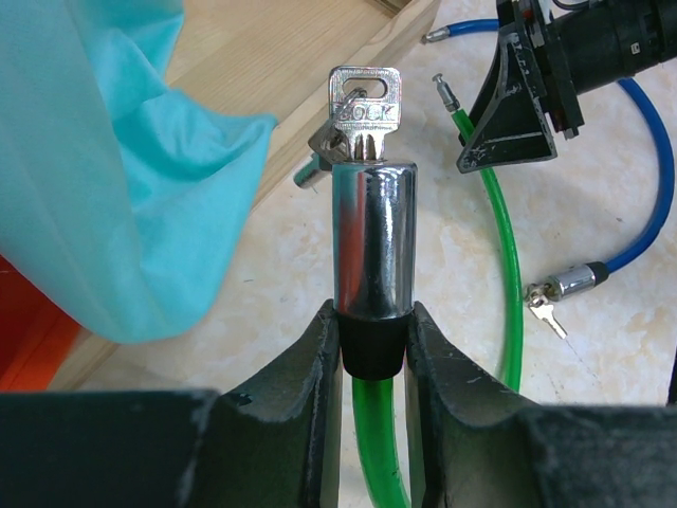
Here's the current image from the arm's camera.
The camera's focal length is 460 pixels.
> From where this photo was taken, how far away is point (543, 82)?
Around 0.301 m
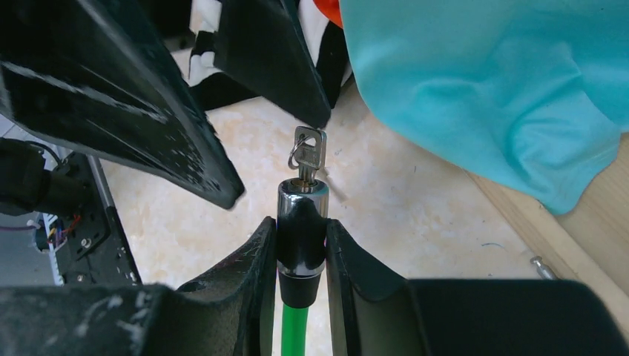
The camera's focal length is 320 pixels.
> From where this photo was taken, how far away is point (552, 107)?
Around 0.264 m
